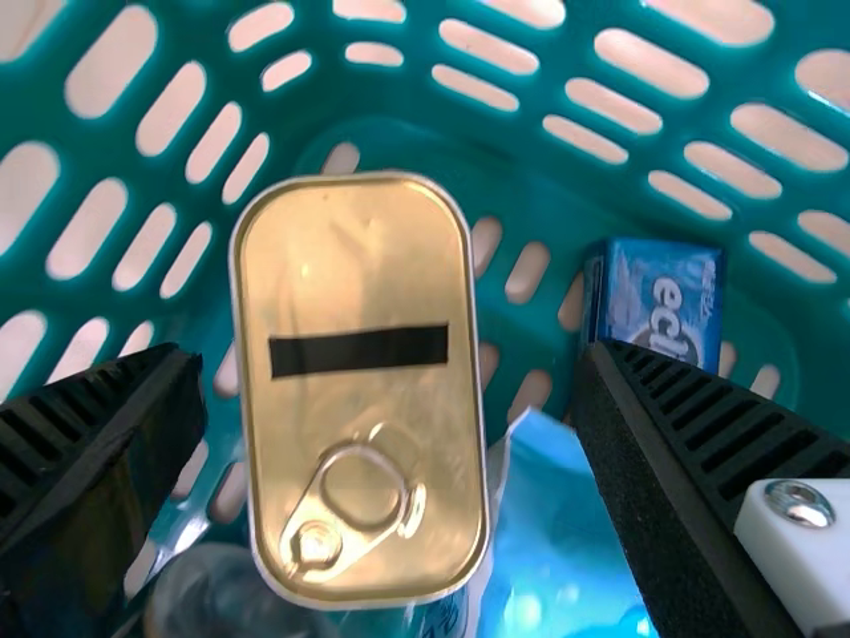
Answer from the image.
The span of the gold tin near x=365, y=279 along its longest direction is 4.0 inches.
